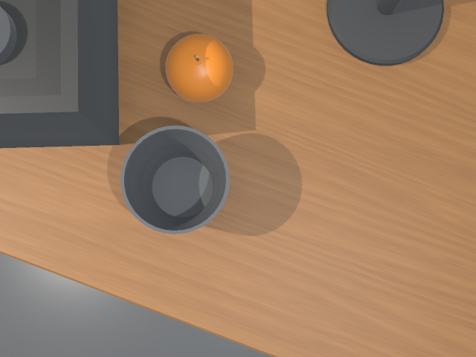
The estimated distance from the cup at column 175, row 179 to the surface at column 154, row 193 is 24mm.
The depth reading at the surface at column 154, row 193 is 635mm.
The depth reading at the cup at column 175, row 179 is 637mm.
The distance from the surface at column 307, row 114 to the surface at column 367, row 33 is 96mm.
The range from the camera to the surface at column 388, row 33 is 641mm.
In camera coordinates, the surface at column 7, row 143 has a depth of 612mm.
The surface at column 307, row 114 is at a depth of 647mm.
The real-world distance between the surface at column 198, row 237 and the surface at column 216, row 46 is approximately 181mm.
